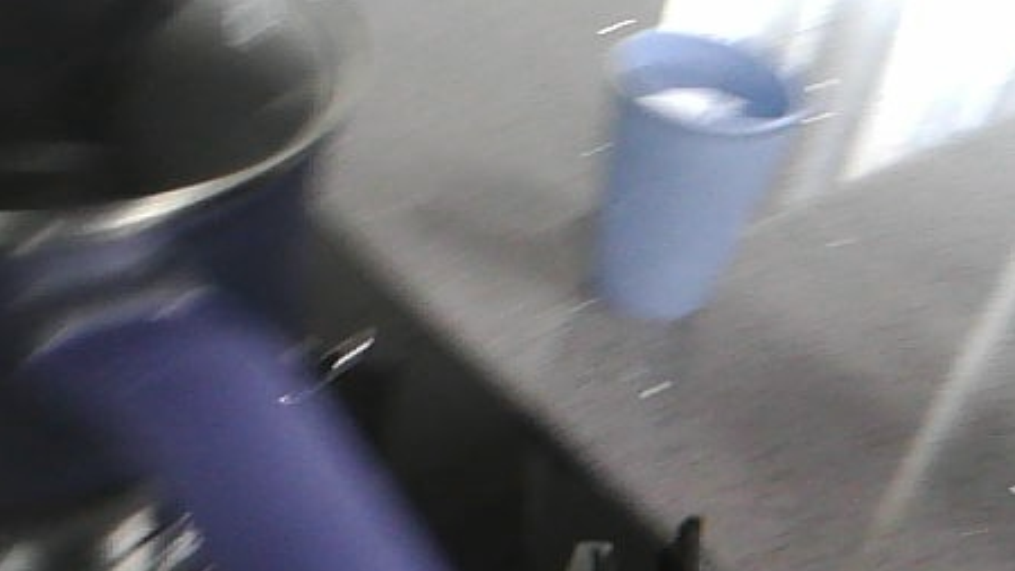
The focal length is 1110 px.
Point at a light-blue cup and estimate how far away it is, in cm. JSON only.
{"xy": [686, 179], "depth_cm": 44.3}
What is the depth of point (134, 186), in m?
0.257
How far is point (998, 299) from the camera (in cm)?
59.1
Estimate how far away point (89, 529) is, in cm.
32.1
